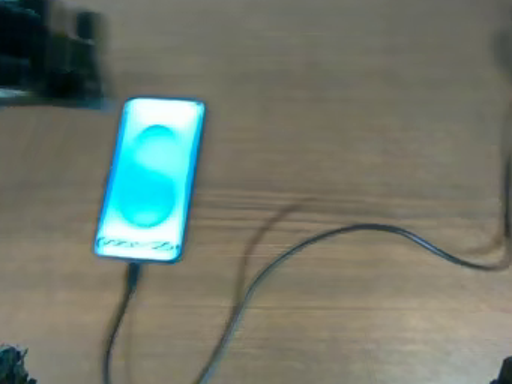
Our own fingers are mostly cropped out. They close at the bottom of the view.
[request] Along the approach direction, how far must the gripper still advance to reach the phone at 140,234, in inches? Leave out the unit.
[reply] 12.0
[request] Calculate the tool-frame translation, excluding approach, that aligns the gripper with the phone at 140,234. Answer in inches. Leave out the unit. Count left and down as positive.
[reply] [4.4, 5.3]
